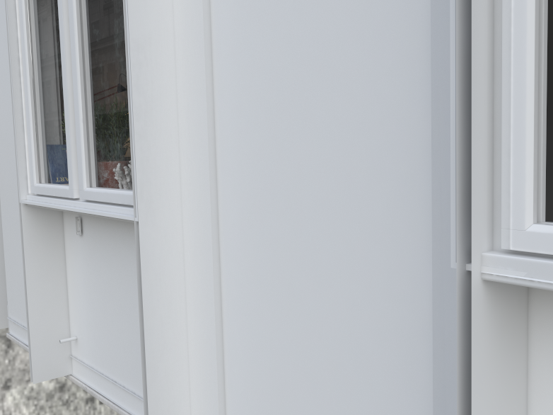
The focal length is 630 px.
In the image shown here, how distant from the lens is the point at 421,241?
4.19ft

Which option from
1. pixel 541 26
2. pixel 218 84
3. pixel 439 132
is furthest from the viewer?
pixel 218 84

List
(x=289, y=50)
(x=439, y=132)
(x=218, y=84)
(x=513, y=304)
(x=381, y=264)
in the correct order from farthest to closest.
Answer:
1. (x=218, y=84)
2. (x=289, y=50)
3. (x=381, y=264)
4. (x=439, y=132)
5. (x=513, y=304)

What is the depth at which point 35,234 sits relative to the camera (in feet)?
9.03

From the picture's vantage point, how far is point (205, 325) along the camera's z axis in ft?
6.27

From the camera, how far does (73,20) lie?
87.2 inches

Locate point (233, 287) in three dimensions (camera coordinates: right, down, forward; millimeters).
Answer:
(-123, 232, 1825)

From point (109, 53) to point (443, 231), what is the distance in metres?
1.35

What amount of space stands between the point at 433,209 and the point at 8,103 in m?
2.72

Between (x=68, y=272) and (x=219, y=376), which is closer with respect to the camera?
(x=219, y=376)

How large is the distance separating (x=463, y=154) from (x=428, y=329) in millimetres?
440

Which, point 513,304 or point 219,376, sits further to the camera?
point 219,376

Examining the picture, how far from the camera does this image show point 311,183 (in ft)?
5.00

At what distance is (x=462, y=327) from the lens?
1.02 m

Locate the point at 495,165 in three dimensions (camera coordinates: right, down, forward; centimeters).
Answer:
(36, -7, 100)

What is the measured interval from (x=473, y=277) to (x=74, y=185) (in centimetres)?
173

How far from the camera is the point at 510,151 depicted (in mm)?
953

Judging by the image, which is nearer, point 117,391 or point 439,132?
point 439,132

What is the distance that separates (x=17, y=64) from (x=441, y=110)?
2082 mm

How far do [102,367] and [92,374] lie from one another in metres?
0.12

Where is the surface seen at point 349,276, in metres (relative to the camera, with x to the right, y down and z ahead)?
(0.17, 0.16, 1.45)

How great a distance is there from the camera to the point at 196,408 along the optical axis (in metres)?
1.99

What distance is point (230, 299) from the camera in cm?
184
